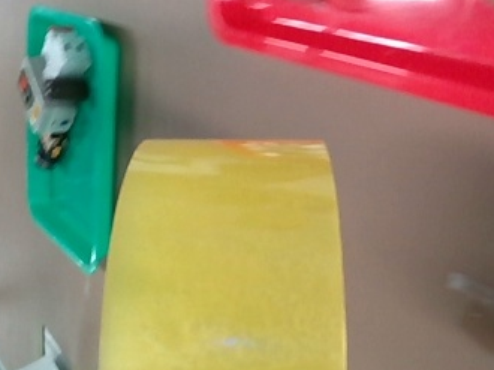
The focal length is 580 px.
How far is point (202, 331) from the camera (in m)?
0.11
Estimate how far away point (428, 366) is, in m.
0.40
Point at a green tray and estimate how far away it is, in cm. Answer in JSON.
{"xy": [72, 192], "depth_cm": 85.2}
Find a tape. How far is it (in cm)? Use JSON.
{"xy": [222, 367], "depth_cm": 10.7}
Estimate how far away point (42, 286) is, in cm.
103.1
